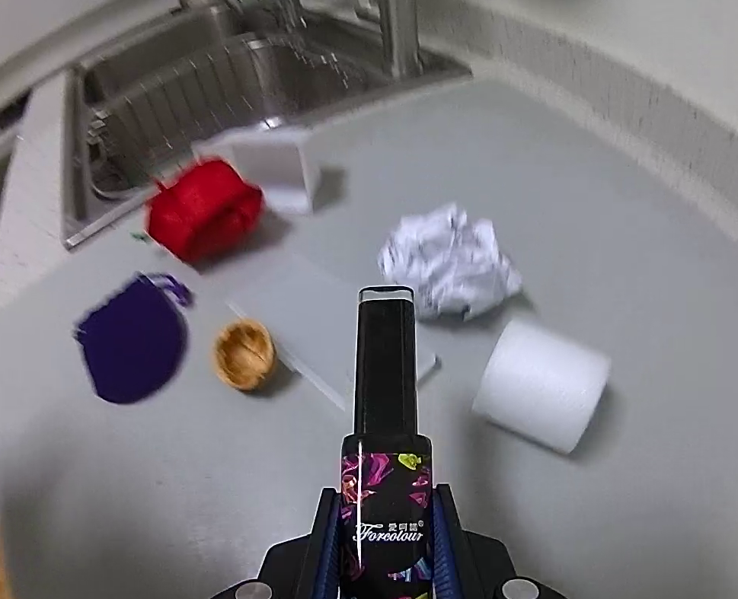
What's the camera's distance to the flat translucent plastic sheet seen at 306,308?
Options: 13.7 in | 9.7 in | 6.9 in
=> 9.7 in
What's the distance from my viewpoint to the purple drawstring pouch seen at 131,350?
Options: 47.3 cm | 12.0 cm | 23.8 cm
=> 23.8 cm
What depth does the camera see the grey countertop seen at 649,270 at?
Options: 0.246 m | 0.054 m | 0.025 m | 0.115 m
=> 0.246 m
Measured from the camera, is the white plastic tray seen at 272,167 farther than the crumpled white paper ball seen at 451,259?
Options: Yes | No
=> Yes
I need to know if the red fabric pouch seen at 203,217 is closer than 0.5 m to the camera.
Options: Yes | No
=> Yes
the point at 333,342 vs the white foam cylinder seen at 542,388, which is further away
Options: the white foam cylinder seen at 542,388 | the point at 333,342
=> the point at 333,342
